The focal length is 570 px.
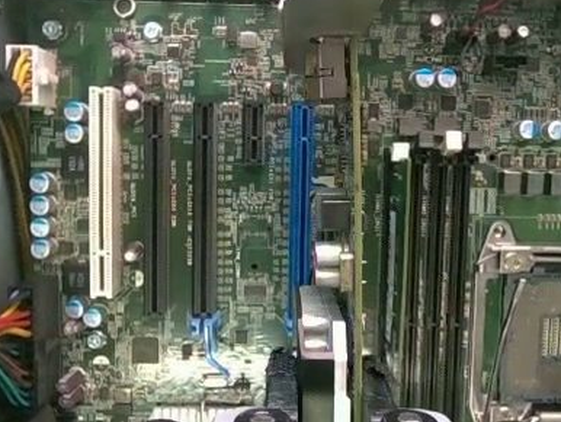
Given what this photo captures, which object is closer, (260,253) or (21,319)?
(21,319)

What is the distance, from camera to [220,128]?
24.3cm

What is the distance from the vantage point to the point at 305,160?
0.239 meters

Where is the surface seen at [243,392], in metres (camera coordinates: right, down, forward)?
(-0.016, 0.080, 0.254)

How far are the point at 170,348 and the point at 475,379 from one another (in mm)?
136

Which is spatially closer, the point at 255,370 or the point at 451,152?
the point at 451,152

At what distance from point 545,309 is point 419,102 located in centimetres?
10.8

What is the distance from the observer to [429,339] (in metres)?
0.251

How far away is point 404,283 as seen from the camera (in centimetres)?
24.9

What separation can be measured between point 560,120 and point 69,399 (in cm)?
24.2

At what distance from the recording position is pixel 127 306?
25.0 cm

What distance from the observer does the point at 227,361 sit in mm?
253

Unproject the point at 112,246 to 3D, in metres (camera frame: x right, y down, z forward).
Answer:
(-0.069, 0.015, 0.237)

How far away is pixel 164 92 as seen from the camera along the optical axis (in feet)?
0.793

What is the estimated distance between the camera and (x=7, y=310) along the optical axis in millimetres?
219

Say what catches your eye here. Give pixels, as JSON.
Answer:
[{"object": "gpu", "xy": [324, 352]}]

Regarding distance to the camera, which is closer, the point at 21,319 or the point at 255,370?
the point at 21,319

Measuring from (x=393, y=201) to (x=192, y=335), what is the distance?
10.4 cm
